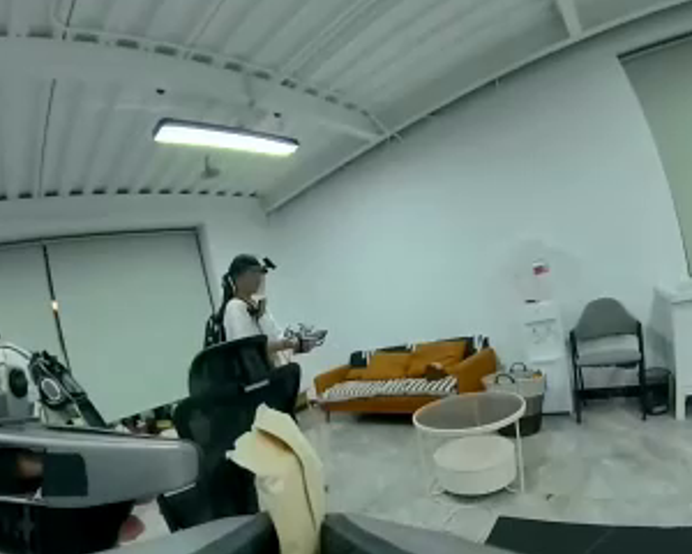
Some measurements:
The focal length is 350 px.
What depth does the camera see point (418, 356) at? I need it in feet.

11.3 feet

camera to point (476, 61) distance pls
I need it in feet.

9.6 feet

Point (570, 137) and point (476, 61): distance? I need it in feet.

3.4 feet

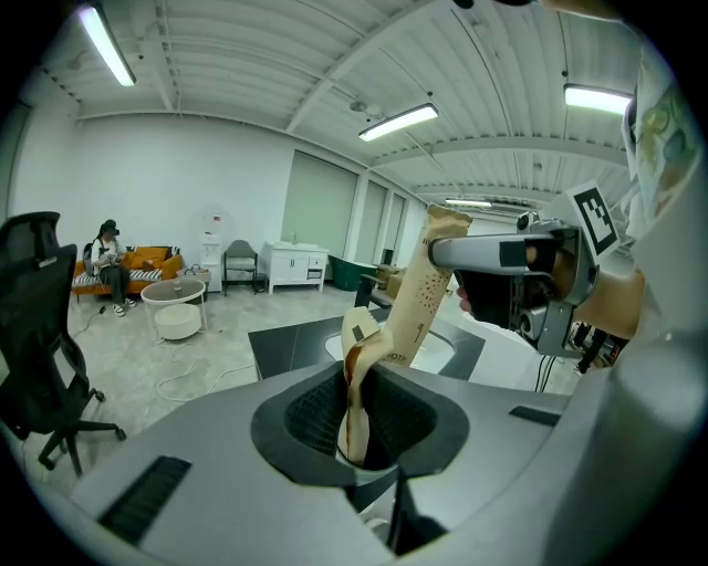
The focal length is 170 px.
What depth does the camera see point (458, 190) at? I need it in feet.

11.8 feet

camera to point (347, 168) distance pls
I need it in feet.

11.2 feet

Point (264, 343) and point (458, 190): distance? I need it in feet.

16.3 feet

